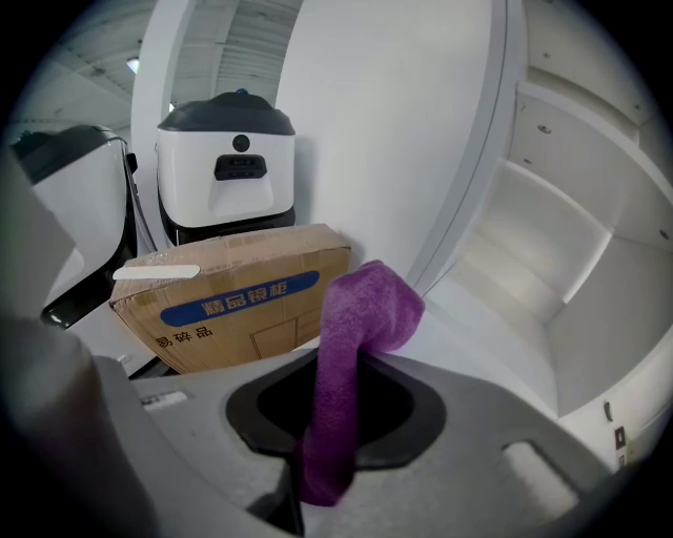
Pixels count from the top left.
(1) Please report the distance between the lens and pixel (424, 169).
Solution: Around 12.9 inches
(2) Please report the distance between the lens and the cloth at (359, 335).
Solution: Around 3.8 inches
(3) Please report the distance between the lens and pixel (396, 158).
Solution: Around 14.5 inches
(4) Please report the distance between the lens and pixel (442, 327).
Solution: Around 6.1 inches
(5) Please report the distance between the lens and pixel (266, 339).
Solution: Around 18.2 inches
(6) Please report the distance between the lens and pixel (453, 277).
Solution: Around 8.7 inches
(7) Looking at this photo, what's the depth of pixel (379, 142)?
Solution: Around 15.2 inches
